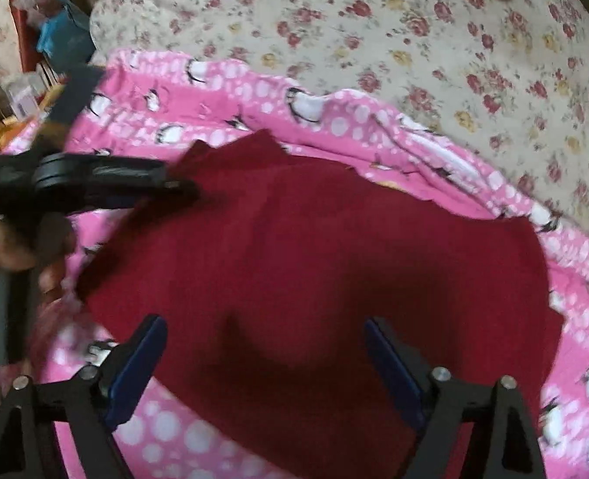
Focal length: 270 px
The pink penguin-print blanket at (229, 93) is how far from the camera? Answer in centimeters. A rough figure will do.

The distance between the lens and the pink penguin-print blanket at (229, 93) is 32 cm.

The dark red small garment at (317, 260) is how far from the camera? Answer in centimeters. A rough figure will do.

The distance between the lens and the dark red small garment at (317, 260) is 19 cm.

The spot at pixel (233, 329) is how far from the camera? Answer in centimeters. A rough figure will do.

The distance between the lens and the spot at pixel (233, 329) is 16 cm.

